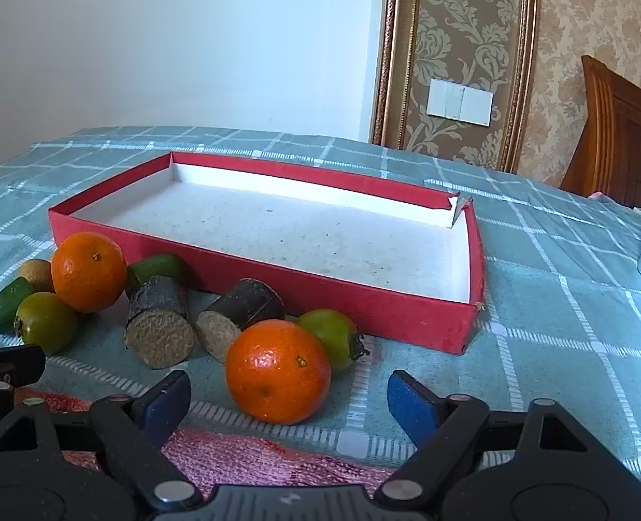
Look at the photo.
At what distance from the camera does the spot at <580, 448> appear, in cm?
About 6.4 centimetres.

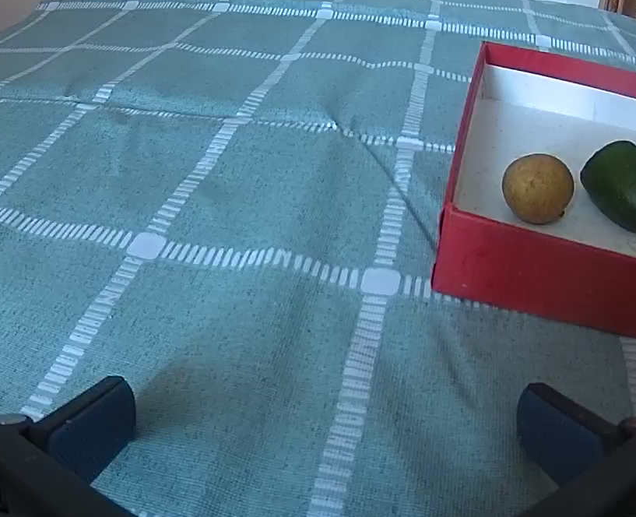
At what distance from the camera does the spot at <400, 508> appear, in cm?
About 13.3 centimetres.

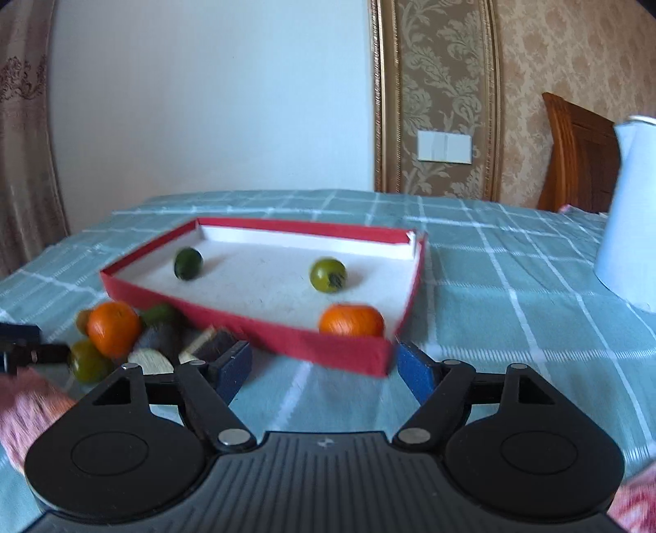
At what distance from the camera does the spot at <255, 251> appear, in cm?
About 38.0 centimetres.

